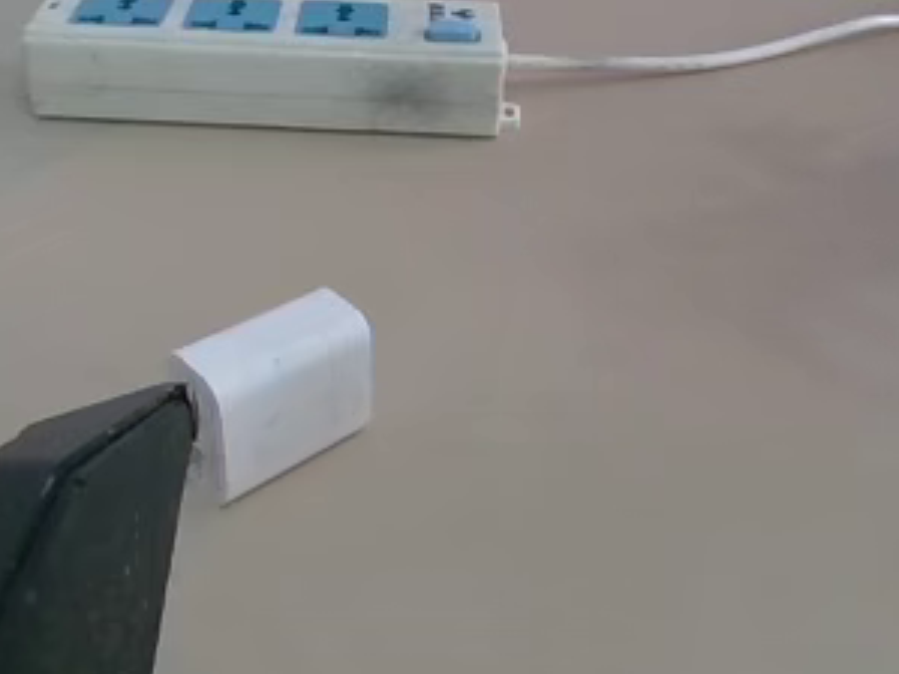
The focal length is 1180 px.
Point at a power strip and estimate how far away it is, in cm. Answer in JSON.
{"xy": [115, 49], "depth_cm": 41.4}
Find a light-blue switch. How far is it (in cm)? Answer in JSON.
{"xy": [214, 10], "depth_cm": 43.5}
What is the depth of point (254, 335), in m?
0.275
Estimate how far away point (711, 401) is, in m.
0.327
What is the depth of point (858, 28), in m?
0.546
